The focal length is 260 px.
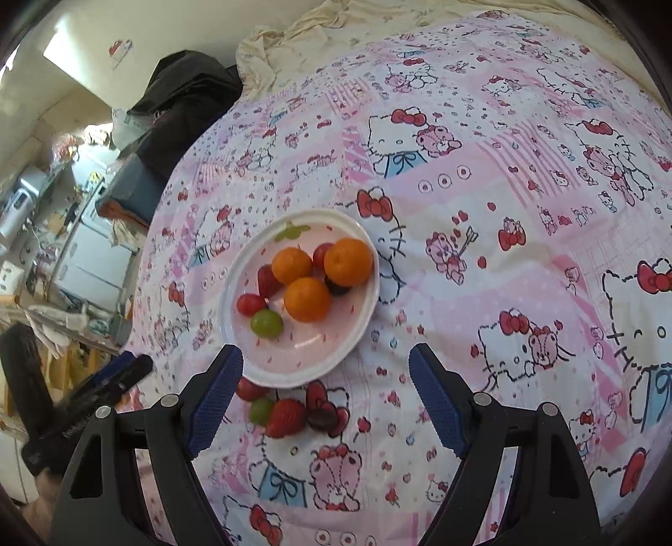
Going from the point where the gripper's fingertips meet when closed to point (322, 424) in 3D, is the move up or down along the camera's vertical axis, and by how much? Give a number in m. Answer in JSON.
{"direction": "down", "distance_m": 0.082}

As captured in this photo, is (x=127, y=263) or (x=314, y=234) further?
(x=127, y=263)

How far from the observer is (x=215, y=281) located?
0.34 m

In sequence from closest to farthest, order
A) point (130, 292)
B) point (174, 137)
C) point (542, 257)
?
point (542, 257)
point (174, 137)
point (130, 292)

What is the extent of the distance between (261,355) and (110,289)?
2577mm

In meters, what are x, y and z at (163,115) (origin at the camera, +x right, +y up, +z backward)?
(-0.592, 0.600, -0.667)

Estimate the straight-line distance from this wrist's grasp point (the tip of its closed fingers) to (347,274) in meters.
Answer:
0.10

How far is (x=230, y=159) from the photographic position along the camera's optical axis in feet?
1.58

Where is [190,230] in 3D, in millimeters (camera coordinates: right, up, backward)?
(-243, 89, -419)

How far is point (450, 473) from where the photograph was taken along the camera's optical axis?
12.5 centimetres

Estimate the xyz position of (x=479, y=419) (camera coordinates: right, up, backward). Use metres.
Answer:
(0.048, -0.044, -0.062)

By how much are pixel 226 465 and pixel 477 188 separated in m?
0.37

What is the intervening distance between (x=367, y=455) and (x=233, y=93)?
4.146 feet

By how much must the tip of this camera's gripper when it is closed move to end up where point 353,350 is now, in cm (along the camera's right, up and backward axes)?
(2.3, -2.5, -8.7)

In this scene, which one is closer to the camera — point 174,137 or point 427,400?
point 427,400

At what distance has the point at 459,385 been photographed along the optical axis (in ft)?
0.26

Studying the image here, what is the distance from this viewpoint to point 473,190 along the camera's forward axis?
0.667 feet

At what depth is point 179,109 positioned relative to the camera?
71.8 cm

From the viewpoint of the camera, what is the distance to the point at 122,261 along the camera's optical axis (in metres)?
2.07

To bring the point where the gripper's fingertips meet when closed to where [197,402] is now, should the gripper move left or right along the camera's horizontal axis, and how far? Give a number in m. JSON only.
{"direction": "left", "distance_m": 0.044}

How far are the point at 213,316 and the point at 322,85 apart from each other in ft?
1.74

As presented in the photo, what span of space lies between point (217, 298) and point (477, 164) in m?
0.35

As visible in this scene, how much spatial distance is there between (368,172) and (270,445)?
11.87 inches

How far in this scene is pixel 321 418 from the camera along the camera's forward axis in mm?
192

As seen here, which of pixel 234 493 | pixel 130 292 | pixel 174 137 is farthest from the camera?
pixel 130 292

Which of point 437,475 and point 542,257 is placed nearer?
point 437,475

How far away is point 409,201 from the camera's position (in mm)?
234
